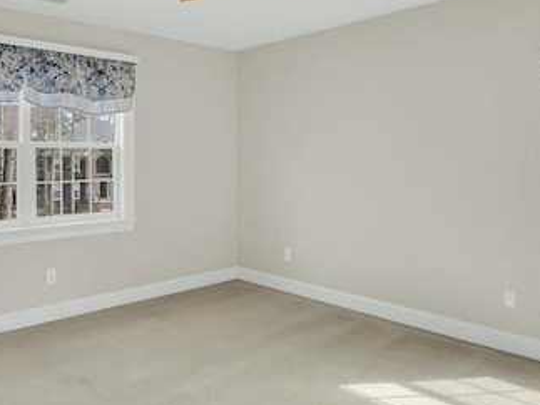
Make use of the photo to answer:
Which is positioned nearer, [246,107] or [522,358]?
[522,358]

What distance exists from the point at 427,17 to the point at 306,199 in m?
1.90

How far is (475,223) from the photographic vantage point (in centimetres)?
371

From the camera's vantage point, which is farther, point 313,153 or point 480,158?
point 313,153

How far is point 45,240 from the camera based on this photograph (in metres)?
4.14

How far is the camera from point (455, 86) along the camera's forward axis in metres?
3.73

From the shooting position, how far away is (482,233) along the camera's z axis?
3.68m

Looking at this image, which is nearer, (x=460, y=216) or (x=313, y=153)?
(x=460, y=216)

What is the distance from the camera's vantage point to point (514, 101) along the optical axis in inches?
135

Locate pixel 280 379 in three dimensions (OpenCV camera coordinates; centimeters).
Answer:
(6, 106, 320)

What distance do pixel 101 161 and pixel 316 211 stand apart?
2002 millimetres

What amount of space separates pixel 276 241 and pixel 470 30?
2620mm

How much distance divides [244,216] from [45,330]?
7.42 ft

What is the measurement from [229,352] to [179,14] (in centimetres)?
261

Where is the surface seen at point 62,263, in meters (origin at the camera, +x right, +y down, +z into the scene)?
(-1.72, 0.50, 4.26)

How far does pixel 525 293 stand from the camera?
3.49 meters

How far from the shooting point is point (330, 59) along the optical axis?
4.53 m

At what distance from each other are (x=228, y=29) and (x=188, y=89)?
2.64 feet

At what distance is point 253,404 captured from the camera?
2884 mm

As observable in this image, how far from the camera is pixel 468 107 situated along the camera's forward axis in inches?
144

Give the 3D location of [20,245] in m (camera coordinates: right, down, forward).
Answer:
(-1.95, 0.33, 4.01)
